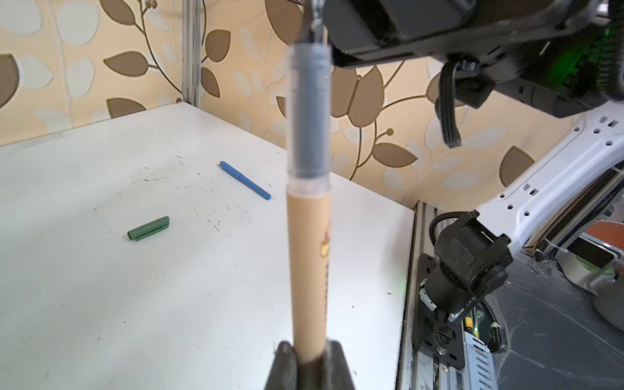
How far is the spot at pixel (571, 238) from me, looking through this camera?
58.9 cm.
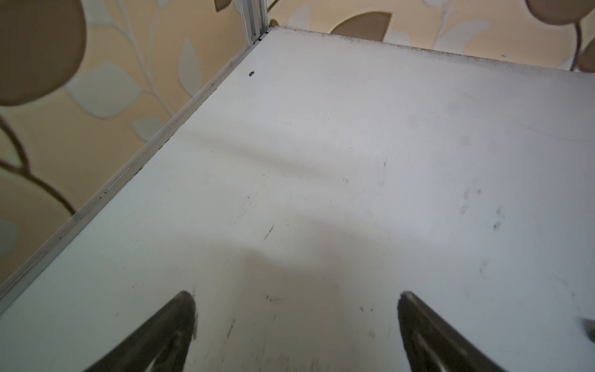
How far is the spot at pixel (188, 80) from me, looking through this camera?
31.9 cm.
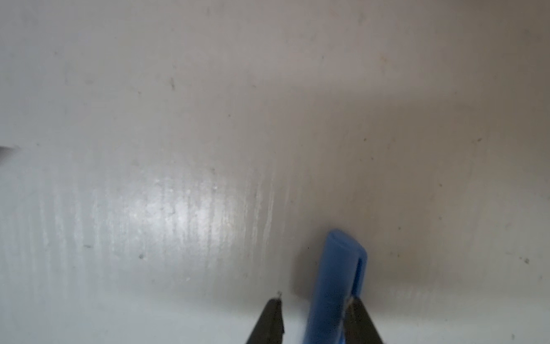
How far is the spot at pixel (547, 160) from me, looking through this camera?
8.7 cm.
